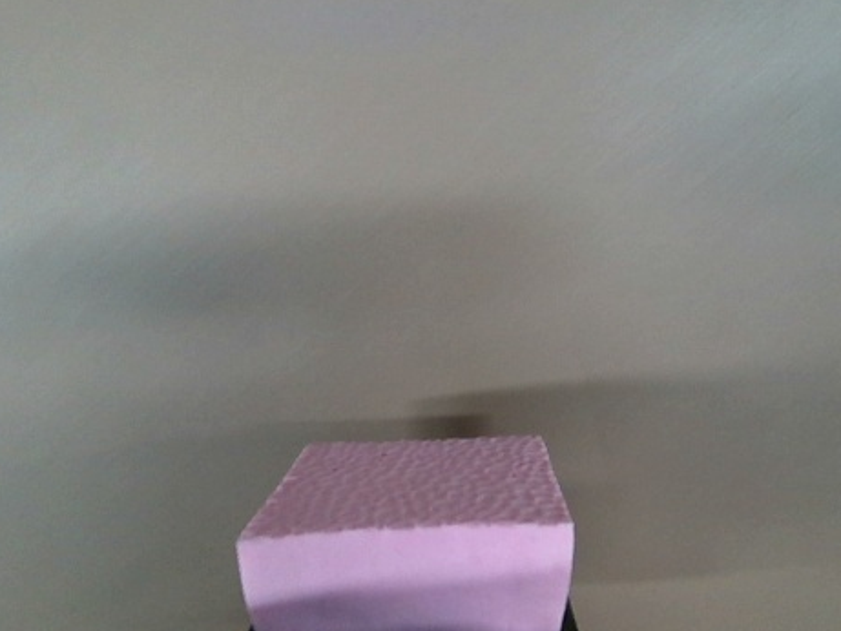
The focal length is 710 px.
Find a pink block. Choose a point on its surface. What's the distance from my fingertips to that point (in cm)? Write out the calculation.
Where the fingertips would meet: pixel (419, 613), depth ≈ 16.4 cm
Pink block: pixel (407, 564), depth ≈ 12.1 cm
Ahead = object depth − fingertip depth = 12.1 − 16.4 = -4.3 cm
Right of the fingertips ≈ 0.1 cm
Down from the fingertips ≈ -2.4 cm
Total distance = √(ahead² + right² + down²) = √((-4.3)² + 0.1² + (-2.4)²) = 4.9 cm
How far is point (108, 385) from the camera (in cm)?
22.1
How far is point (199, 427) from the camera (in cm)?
22.2
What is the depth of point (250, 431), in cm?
22.1
